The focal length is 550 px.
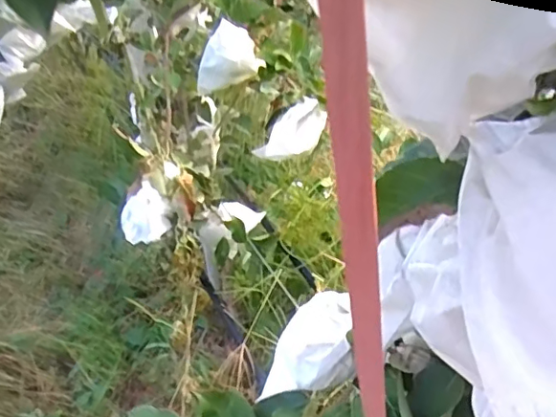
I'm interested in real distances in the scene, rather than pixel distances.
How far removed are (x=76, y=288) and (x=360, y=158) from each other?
65.23 inches

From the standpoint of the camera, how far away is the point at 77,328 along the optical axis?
1452 mm

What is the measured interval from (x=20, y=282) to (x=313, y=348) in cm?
151.7

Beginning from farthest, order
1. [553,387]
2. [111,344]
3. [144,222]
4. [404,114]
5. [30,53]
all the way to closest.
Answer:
[30,53]
[111,344]
[144,222]
[404,114]
[553,387]

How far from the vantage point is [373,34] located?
24.1cm

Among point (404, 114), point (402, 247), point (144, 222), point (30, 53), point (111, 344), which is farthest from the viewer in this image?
point (30, 53)

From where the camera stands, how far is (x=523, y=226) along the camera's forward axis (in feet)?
0.722

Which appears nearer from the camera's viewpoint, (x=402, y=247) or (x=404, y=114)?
(x=404, y=114)

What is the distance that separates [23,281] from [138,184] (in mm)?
988

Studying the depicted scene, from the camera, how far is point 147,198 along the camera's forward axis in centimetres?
95.8

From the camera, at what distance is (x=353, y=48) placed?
12.7 cm

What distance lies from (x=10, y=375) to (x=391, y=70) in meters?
1.481

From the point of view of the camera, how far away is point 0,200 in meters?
2.246

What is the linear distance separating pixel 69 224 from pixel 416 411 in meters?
1.840

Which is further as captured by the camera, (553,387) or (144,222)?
(144,222)

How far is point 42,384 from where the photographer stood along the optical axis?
1435mm

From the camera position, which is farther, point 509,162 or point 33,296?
point 33,296

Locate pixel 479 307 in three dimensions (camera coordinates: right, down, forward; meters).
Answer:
(0.084, 0.041, 0.231)

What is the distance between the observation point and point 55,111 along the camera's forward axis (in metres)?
2.626

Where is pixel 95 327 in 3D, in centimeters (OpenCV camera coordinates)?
(-48.7, 31.7, 144.2)

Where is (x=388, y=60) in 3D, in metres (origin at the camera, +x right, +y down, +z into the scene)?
(0.049, -0.066, 0.245)

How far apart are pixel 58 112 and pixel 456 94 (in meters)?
2.622

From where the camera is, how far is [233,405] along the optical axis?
505 millimetres
